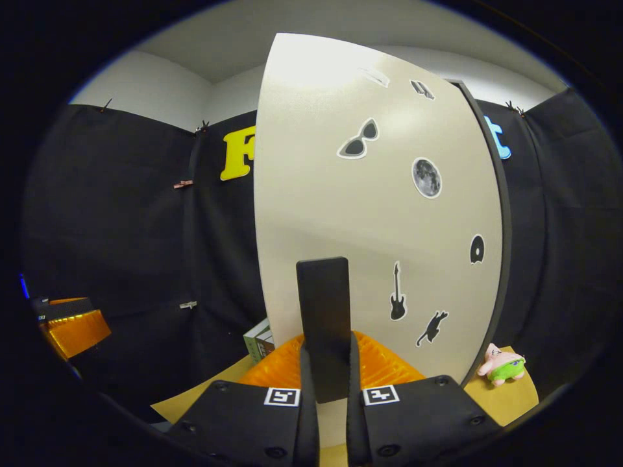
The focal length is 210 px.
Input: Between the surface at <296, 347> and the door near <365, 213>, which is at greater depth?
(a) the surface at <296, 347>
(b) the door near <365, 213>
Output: b
